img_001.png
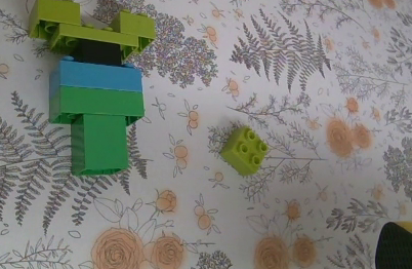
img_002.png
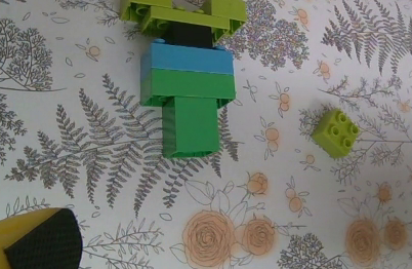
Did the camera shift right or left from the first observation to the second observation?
Left.
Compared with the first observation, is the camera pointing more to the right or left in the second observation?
Left.
